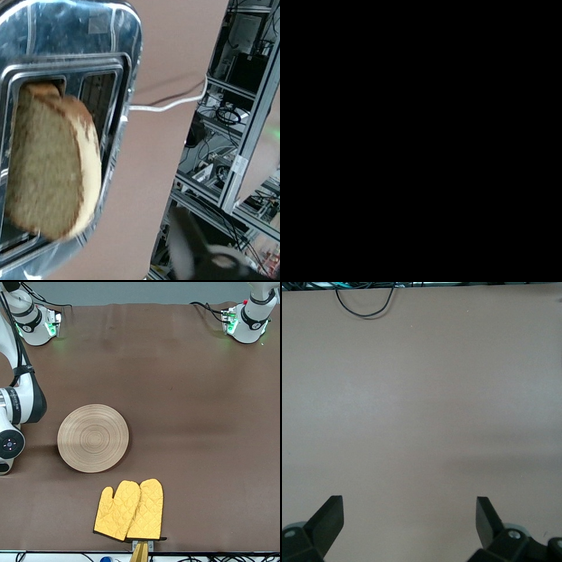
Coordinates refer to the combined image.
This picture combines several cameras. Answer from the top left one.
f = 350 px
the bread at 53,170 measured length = 10.2 cm.
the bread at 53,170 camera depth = 21.6 cm.
